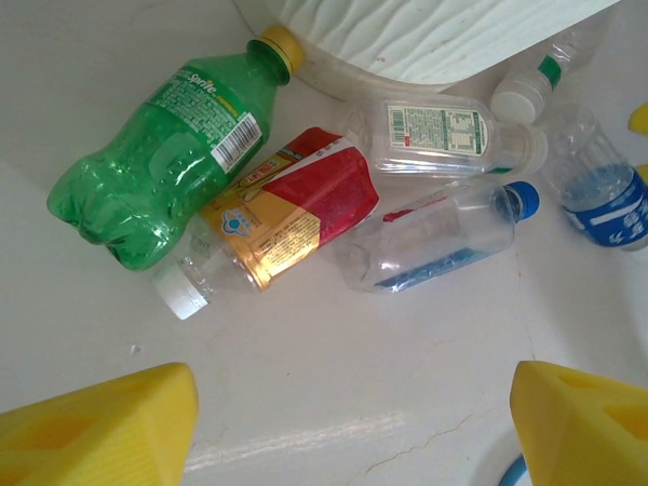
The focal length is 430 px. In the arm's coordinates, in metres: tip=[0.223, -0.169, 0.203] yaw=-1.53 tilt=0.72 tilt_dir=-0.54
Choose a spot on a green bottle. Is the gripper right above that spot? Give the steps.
Green bottle: at (162, 173)
Going straight down, the gripper lands at: (221, 320)
Offset right in the image: about -0.038 m
Offset up in the image: about 0.076 m
Image right, in the arm's axes = (cos(yaw), sin(yaw)) = (cos(-1.53), sin(-1.53)) = (0.041, -0.999)
Image up, in the arm's axes = (-sin(yaw), cos(yaw)) = (0.999, 0.041)
Move = offset right * image right + offset up * image up = -0.038 * (0.041, -0.999) + 0.076 * (0.999, 0.041) = (0.074, 0.041) m
Goal = tip + move = (0.223, -0.169) + (0.074, 0.041) = (0.297, -0.128) m
Length of the move = sqrt(0.074^2 + 0.041^2) = 0.085 m
Lined up (within 0.02 m)? 0.085 >= 0.02, so no
